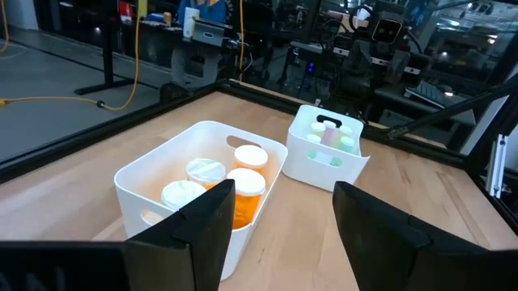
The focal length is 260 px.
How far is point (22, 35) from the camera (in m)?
4.019
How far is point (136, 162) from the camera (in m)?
0.278
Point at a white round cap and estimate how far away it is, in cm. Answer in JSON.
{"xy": [251, 154], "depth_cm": 36.1}
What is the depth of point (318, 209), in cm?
40.6
